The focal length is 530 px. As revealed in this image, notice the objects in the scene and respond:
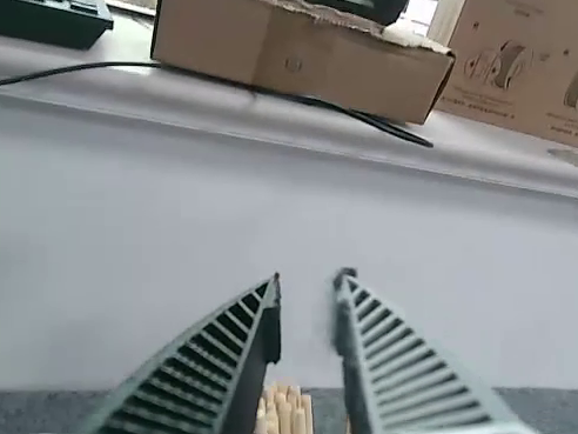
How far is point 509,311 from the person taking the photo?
0.51 m

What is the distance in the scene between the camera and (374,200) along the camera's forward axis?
424 millimetres

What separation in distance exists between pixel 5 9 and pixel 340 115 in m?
0.20

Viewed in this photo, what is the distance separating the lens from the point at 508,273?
48.9cm

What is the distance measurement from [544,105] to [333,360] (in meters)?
0.29

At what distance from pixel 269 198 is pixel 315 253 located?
66mm

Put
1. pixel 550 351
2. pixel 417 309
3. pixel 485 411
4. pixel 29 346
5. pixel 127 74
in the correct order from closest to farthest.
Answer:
pixel 485 411, pixel 127 74, pixel 29 346, pixel 417 309, pixel 550 351

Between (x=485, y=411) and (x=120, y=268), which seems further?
(x=120, y=268)

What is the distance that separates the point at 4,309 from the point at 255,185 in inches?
8.10

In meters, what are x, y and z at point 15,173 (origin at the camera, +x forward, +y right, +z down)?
(0.359, -0.180, -0.029)

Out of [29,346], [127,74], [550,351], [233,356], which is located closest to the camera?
[233,356]

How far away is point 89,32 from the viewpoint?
31.1cm

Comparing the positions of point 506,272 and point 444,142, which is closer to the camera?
point 444,142

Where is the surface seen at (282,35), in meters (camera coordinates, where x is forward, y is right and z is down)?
(0.322, -0.004, -0.110)

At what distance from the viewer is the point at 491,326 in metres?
0.52

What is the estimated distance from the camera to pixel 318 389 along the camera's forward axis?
505mm

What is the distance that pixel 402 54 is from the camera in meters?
0.34

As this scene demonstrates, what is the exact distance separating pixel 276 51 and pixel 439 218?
0.21 m

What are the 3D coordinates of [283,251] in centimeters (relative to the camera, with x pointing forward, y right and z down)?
(42.9, -0.4, 2.8)

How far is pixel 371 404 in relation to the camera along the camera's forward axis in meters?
0.09

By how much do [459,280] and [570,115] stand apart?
0.570 ft

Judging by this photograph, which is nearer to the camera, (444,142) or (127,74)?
(127,74)

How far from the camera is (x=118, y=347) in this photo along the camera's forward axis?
0.44m
